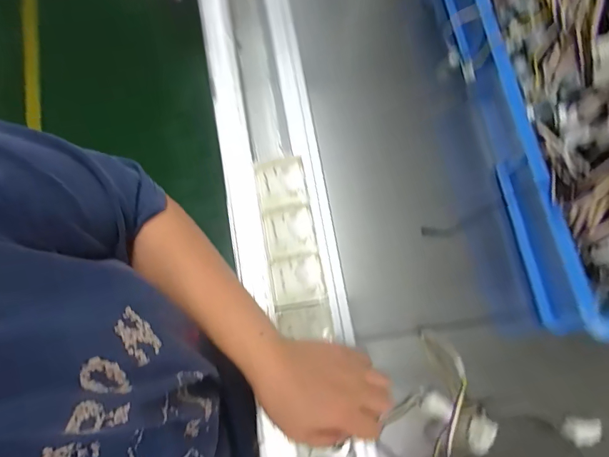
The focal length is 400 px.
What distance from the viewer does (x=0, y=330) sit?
0.559ft

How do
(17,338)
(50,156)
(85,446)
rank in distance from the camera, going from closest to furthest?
(17,338) → (85,446) → (50,156)

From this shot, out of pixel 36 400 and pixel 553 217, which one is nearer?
pixel 36 400

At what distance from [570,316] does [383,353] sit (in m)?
0.22

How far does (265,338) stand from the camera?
334mm

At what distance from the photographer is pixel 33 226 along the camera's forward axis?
215mm

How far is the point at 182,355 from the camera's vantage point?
274 millimetres

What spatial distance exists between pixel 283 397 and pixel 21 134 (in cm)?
26.4

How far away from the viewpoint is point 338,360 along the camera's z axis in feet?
1.15

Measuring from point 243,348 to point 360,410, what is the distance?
108 mm

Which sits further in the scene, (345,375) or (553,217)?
(553,217)

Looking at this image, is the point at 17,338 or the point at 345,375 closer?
the point at 17,338

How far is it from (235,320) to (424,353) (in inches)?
11.14

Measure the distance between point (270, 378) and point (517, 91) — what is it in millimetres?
459

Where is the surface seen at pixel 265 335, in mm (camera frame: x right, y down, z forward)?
(-33, 89, 336)

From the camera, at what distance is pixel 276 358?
12.94 inches

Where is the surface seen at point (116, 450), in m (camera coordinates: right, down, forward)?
(-0.106, 0.125, 0.218)

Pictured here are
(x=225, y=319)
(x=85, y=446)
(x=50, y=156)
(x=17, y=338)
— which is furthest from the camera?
(x=225, y=319)

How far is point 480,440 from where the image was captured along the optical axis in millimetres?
491

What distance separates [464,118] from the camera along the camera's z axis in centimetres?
67.0

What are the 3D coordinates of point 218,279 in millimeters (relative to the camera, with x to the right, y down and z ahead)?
(-74, 43, 335)

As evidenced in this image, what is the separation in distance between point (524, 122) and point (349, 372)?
38.8 cm

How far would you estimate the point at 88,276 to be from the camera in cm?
22.2
